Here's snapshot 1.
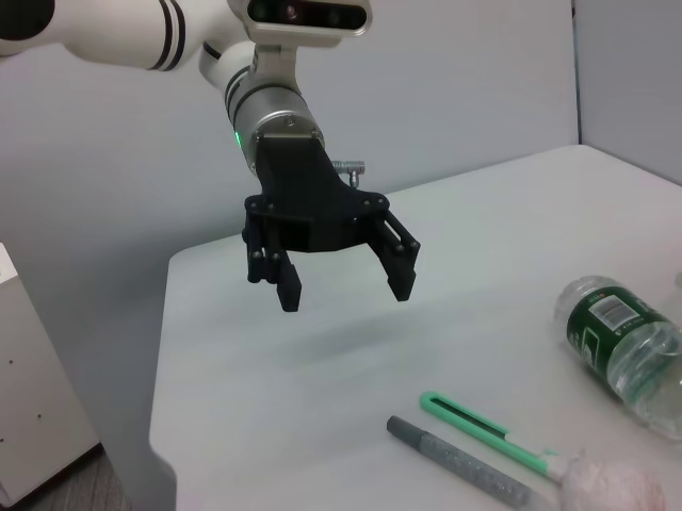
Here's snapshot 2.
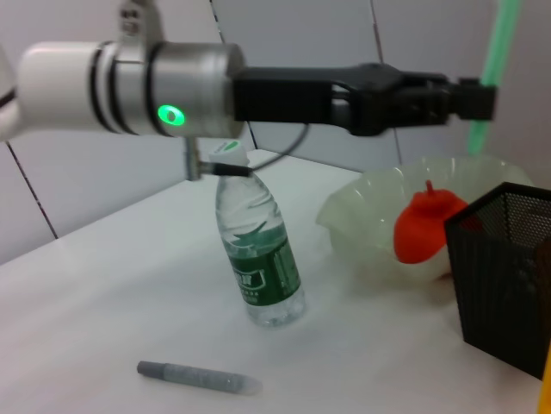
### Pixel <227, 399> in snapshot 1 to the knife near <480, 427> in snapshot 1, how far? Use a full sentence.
From pixel <227, 399> in snapshot 1 to the knife near <480, 427> in snapshot 1 it is 21.5 cm.

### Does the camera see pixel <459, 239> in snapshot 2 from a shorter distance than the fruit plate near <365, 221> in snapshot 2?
Yes.

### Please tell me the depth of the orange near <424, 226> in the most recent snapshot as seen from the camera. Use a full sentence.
The depth at the orange near <424, 226> in the most recent snapshot is 49.5 cm.

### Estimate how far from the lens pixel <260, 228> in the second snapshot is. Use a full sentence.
Judging by eye, pixel <260, 228> in the second snapshot is 46.0 cm from the camera.

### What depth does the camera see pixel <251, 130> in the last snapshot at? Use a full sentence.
The camera is separated from pixel <251, 130> in the last snapshot by 101.8 cm.

